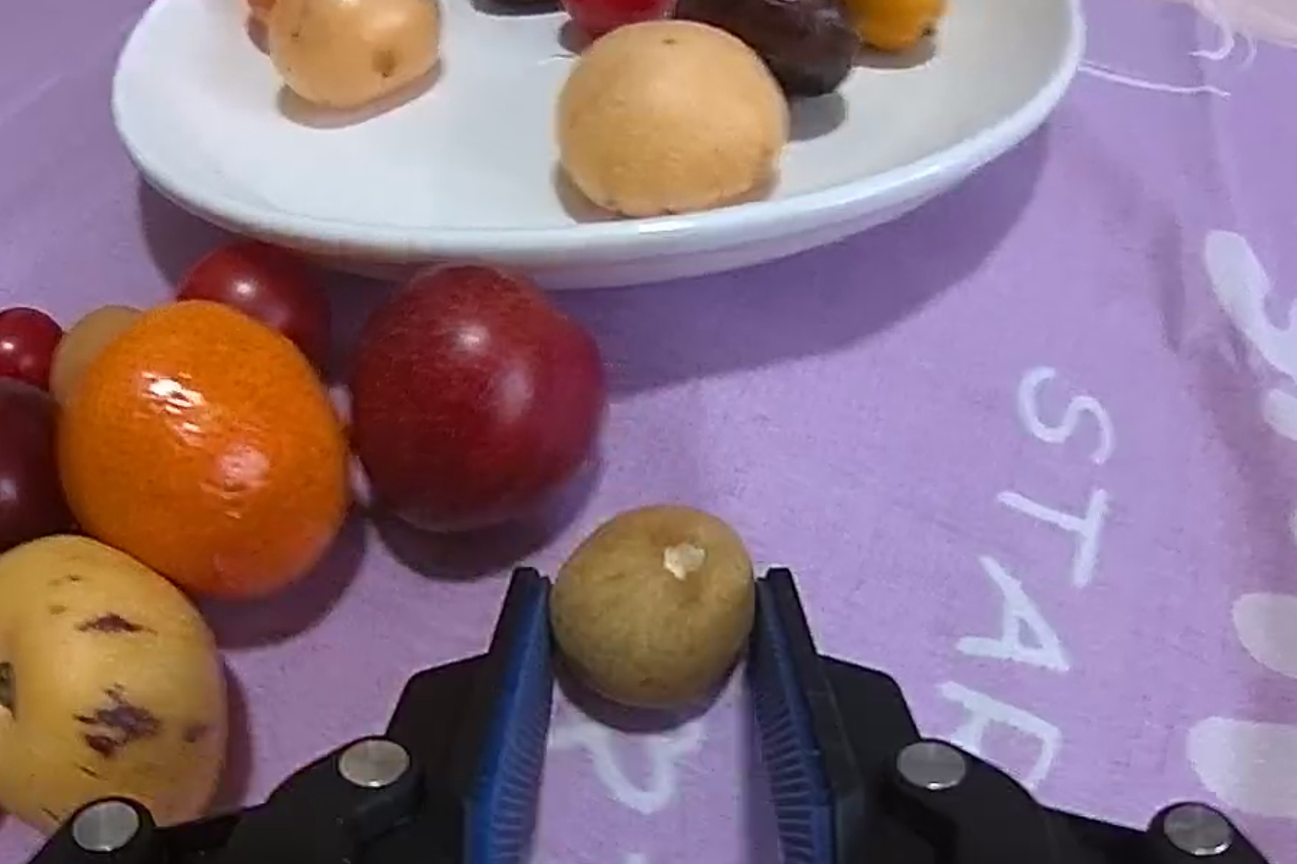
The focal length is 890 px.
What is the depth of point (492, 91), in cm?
21.7
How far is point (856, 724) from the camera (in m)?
0.088
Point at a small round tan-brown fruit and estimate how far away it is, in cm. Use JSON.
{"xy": [652, 625], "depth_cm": 11.0}
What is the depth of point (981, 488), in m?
0.147
